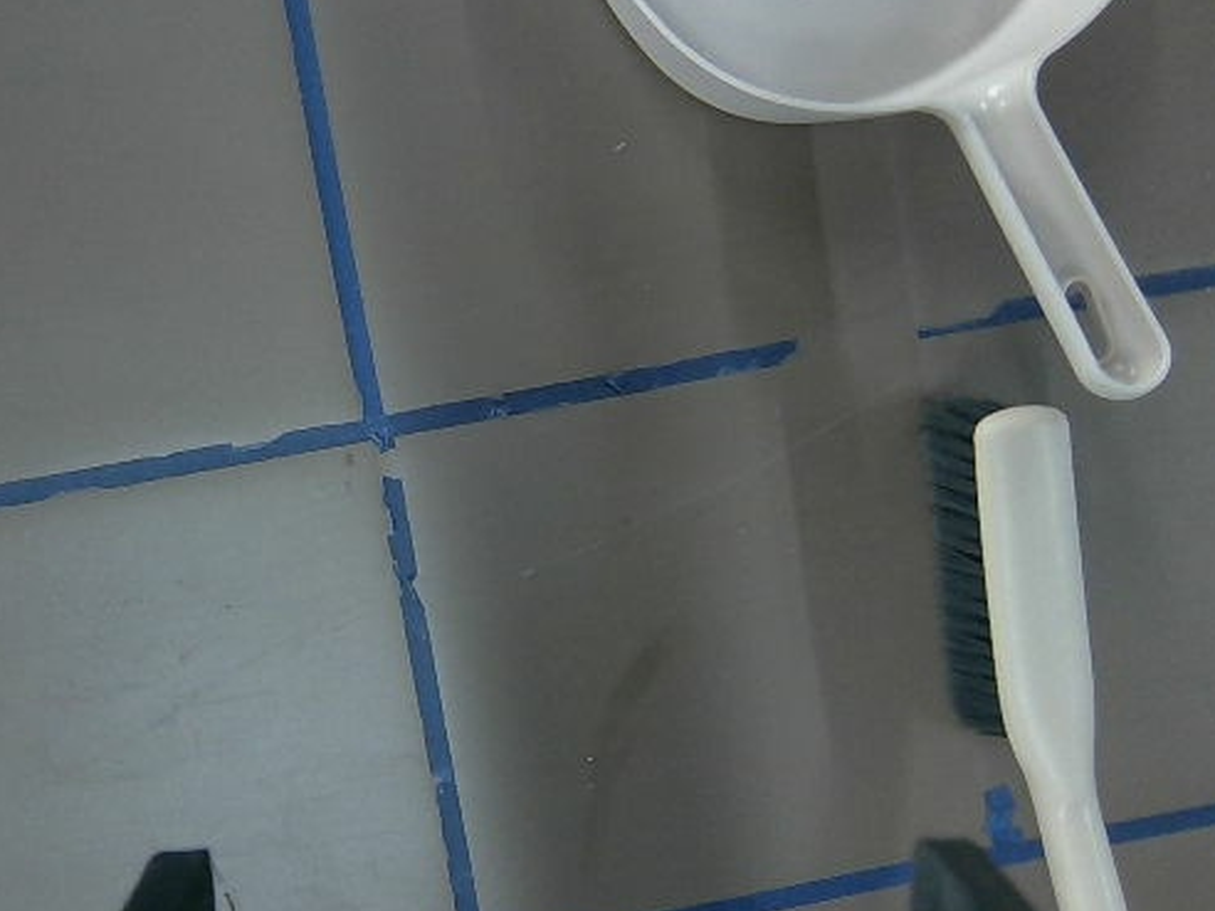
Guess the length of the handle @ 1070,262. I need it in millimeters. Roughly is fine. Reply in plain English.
In real life, the handle @ 1070,262 is about 127mm long.
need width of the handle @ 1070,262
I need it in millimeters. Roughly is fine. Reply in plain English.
The breadth of the handle @ 1070,262 is about 33mm.
